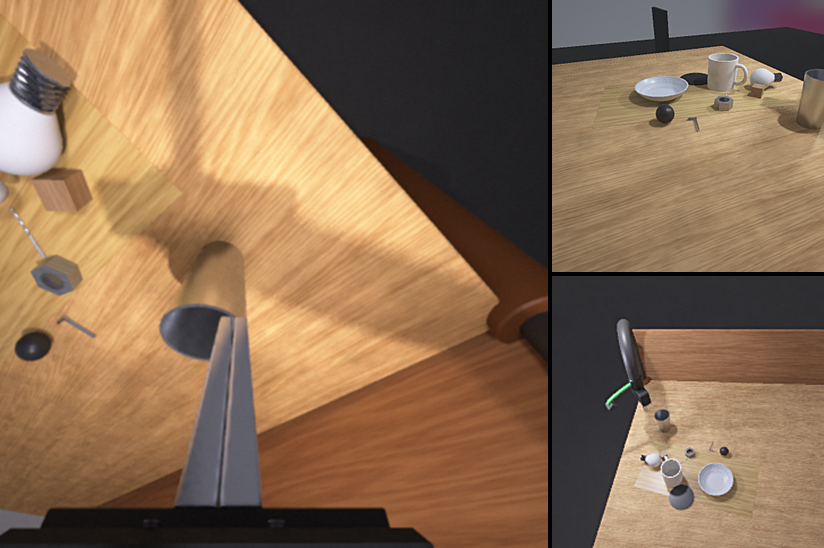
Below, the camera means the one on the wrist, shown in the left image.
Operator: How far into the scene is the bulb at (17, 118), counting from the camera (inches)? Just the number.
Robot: 6.3
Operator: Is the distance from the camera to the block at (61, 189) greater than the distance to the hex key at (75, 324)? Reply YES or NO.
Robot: NO
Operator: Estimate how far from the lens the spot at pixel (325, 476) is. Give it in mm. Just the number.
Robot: 432
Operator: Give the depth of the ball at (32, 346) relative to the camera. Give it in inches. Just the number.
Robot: 13.1
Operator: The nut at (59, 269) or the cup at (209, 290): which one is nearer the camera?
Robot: cup
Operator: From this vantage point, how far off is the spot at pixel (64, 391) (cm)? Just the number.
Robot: 46.6
